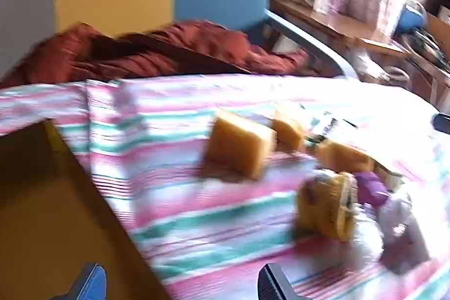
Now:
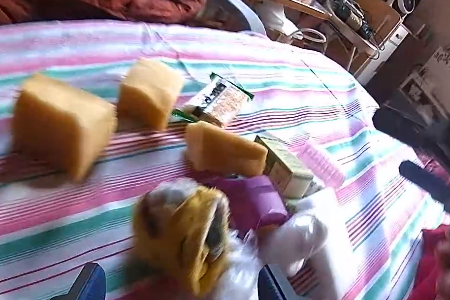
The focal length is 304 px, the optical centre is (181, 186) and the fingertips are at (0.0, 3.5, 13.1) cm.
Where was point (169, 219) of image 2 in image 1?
[321, 190]
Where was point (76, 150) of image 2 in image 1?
[253, 158]
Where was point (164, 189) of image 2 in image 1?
[315, 175]
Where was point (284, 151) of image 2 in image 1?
[383, 159]
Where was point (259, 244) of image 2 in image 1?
[374, 212]
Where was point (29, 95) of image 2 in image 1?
[223, 121]
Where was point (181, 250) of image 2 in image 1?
[330, 209]
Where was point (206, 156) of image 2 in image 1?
[335, 161]
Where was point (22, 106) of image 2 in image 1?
[218, 128]
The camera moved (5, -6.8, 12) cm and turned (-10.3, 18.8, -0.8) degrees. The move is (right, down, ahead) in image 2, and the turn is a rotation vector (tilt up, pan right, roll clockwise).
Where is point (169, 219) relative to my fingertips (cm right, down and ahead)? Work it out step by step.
In image 1: (321, 190)
Lens distortion: significant, but it mostly cancels in the depth
Corrected for the turn = (321, 190) rotated by (10.3, -18.8, 0.8) degrees = (214, 138)
Shift in y = 138 - 219 = -81 px
Pixels from centre = 138 - 186 = -48 px
Depth = (focal length * move down - pixels from centre * move ahead) / shift = (304 * (-6.8) - (-48) * 12) / (-81) = (-2067.2 - (-576)) / (-81) = -1491.2 / (-81) = 18.4 cm
Right of the camera = (x - centre x) * depth / focal length = (169 - 181) * 18.4 / 304 = -0.7 cm
Down from the camera = (y - centre y) * depth / focal length = (219 - 186) * 18.4 / 304 = 2.0 cm
Offset = (right, down, depth) - fingertips = (-0.7, 2.0, 18.4) - (0.0, 3.5, 13.1) = (-0.7, -1.5, 5.3) cm
Between the fingers? no
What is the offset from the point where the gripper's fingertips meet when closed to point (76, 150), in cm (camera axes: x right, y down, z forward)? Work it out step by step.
In image 1: (253, 158)
Lens distortion: too large to triangulate
Depth by eye ≈ 20.9 cm
Right of the camera ≈ -7.5 cm
Down from the camera ≈ -2.6 cm
Offset = (right, down, depth) - fingertips = (-7.5, -2.6, 20.9) - (0.0, 3.5, 13.1) = (-7.5, -6.1, 7.8) cm
Between the fingers? no
